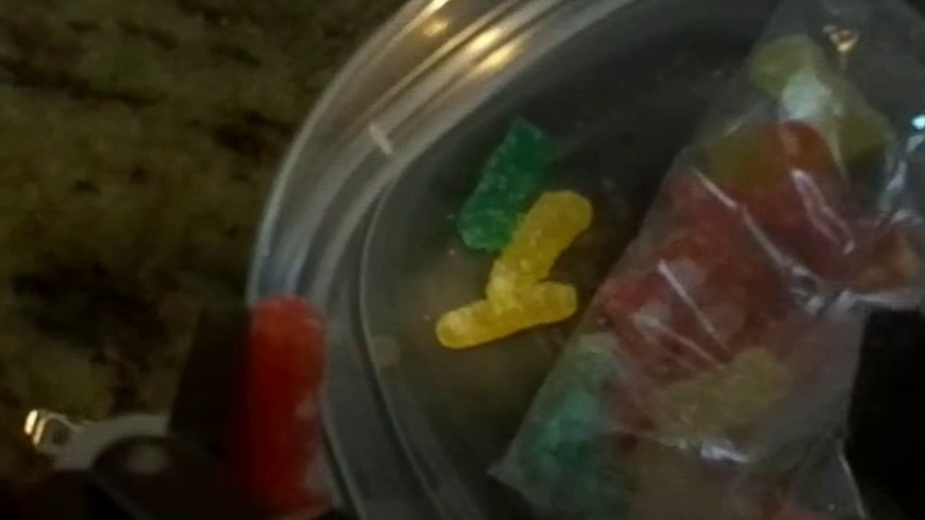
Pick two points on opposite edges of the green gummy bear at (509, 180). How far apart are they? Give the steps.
Actual span ≈ 2.9 cm
Edges: (464, 247), (543, 132)
Span in pixels = √((543 - 464)² + (247 - 132)²) = 140 px
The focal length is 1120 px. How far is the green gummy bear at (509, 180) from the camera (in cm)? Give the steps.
Depth = focal length × actual span / span in pixels = 1120 × 2.9 / 140 = 23.2 cm
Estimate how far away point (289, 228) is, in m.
0.158
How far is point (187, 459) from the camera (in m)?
0.116
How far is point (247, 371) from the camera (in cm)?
14.2
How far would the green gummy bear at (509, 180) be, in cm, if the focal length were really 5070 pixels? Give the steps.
Depth = focal length × actual span / span in pixels = 5070 × 2.9 / 140 = 105.0 cm
